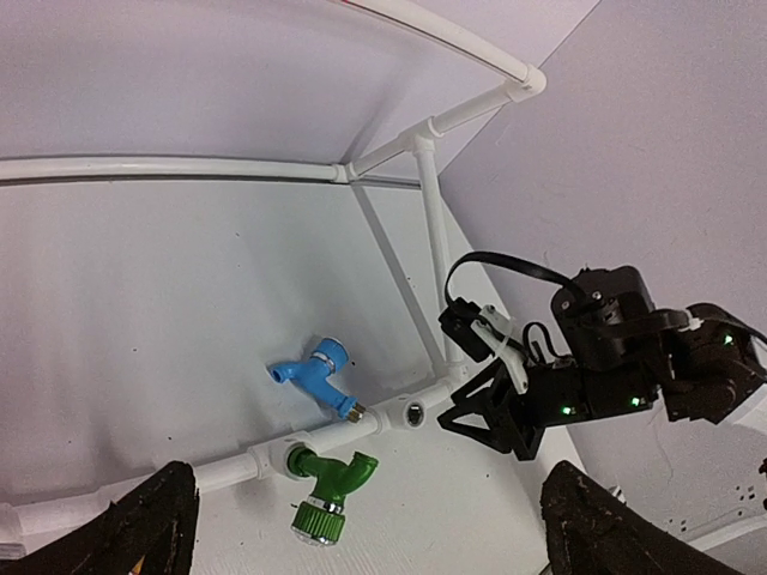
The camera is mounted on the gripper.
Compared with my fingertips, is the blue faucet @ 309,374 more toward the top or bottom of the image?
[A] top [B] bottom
A
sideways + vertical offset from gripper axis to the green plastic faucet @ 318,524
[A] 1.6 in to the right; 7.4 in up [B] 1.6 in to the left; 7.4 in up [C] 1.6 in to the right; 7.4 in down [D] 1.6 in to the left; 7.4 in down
D
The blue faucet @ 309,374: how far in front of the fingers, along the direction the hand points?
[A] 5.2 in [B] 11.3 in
B
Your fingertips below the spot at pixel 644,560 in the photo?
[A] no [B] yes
A
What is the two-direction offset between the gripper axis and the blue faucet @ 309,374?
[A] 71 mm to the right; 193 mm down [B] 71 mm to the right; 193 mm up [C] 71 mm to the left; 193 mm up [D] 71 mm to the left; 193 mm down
D
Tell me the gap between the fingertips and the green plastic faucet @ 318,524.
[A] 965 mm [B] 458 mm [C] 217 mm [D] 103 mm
C
